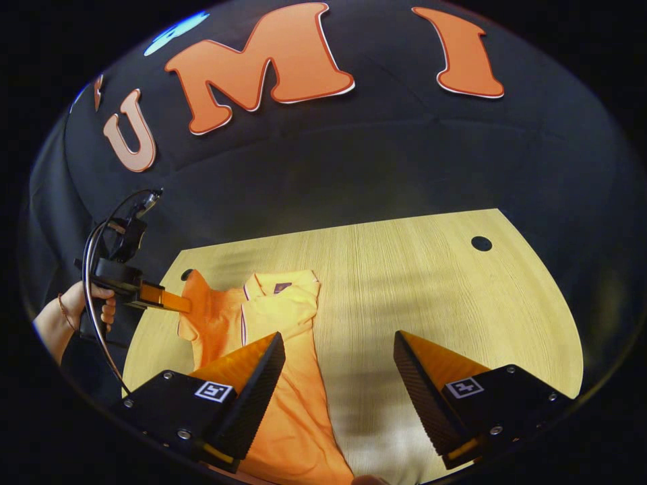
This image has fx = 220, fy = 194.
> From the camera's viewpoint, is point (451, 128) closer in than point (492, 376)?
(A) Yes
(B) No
(B) No
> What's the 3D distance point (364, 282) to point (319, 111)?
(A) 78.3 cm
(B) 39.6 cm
(B) 39.6 cm
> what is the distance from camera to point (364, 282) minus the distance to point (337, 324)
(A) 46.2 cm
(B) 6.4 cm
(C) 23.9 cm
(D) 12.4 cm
(B) 6.4 cm
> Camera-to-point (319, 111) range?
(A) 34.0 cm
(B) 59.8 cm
(A) 34.0 cm
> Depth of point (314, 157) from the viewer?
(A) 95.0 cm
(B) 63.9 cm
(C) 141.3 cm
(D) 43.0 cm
(D) 43.0 cm
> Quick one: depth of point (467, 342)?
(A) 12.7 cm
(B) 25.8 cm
(B) 25.8 cm
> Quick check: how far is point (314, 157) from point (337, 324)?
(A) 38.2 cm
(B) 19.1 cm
(A) 38.2 cm
